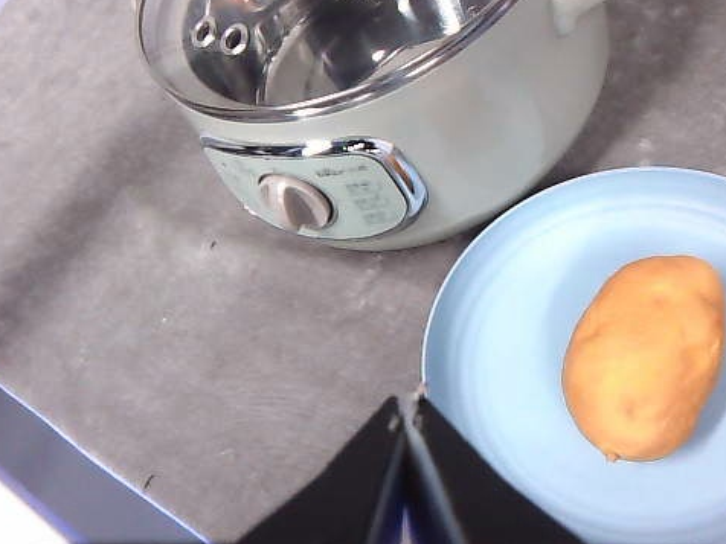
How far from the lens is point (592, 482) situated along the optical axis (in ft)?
1.020

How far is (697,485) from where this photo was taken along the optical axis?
0.963 feet

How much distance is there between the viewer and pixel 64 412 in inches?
18.15

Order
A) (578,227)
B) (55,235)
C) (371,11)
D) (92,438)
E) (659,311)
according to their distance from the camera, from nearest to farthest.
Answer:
(659,311) < (578,227) < (92,438) < (371,11) < (55,235)

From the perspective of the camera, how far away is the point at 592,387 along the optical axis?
0.929ft

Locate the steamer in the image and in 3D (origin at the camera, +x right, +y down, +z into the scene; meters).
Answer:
(380, 86), at (0.008, -0.082, 0.303)

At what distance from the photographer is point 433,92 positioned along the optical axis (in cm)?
30.8

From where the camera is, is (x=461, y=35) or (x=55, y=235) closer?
(x=461, y=35)

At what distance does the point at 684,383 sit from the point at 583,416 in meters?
0.044

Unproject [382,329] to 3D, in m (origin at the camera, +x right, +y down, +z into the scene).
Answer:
(0.011, 0.034, 0.398)

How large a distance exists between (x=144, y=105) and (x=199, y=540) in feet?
1.218

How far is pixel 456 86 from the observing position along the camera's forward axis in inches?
12.20

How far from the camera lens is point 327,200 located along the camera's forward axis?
353 mm

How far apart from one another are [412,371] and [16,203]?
1.312 feet

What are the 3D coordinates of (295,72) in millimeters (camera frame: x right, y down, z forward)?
(-45, -133, 462)

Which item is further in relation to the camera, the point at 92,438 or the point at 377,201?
the point at 92,438

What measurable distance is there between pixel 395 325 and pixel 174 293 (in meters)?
0.167

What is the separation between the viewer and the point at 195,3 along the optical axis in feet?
1.361
